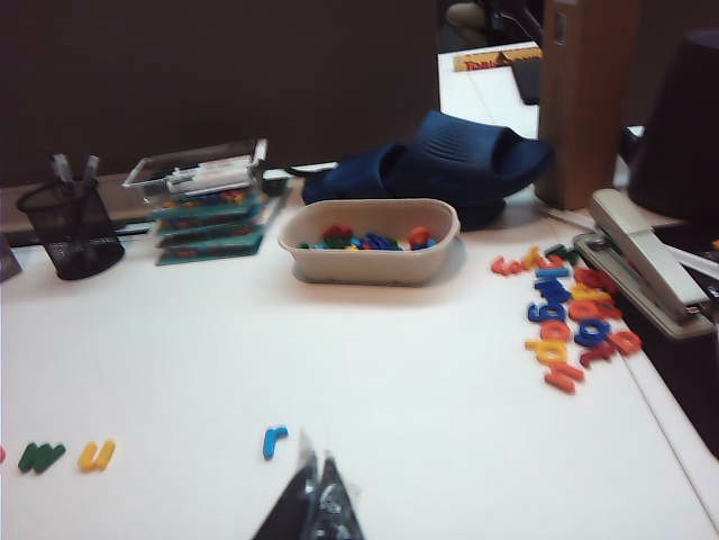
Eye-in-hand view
Not the length, the width: how wide is the stapler? A rough figure will do. Answer: Around 5 centimetres, I'd say.
Give me the direct distance from the light blue letter at (x=272, y=440) to the stapler at (x=640, y=260). A rough figure will do. Answer: The distance is about 34 centimetres.
how big is the stapler lengthwise
A rough figure will do. Answer: Roughly 15 centimetres at its longest.
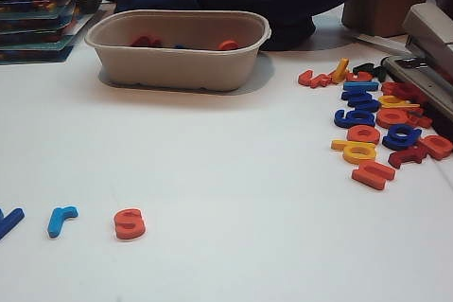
how big is the pale tray lengthwise
A rough figure will do. Answer: Roughly 16 centimetres at its longest.
